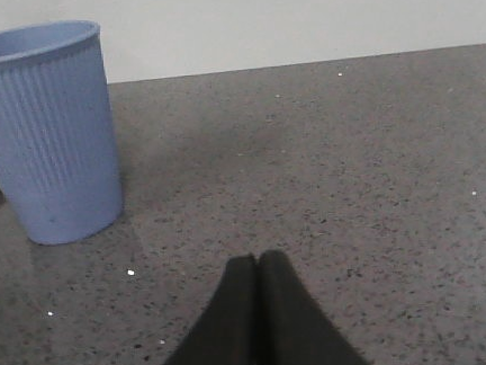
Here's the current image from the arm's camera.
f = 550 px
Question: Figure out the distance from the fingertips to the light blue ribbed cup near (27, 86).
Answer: Approx. 19 cm.

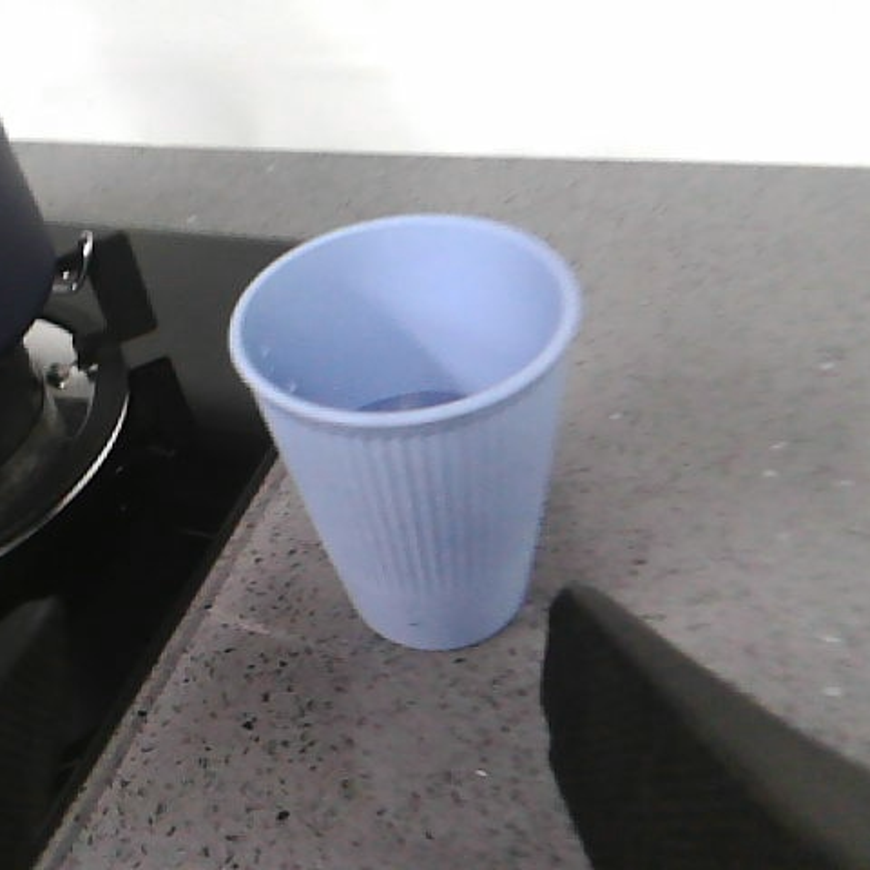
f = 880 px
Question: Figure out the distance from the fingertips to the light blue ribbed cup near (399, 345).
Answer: Approx. 15 cm.

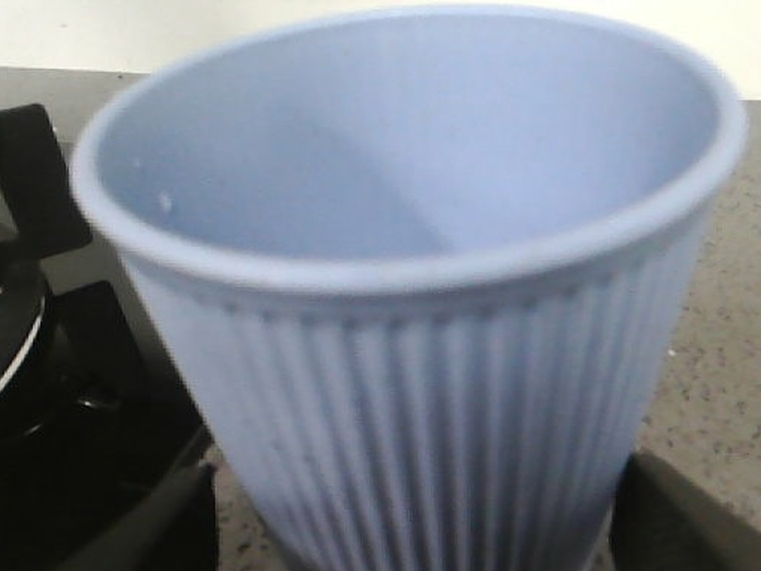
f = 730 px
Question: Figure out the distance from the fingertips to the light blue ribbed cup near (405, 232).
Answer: Approx. 5 cm.

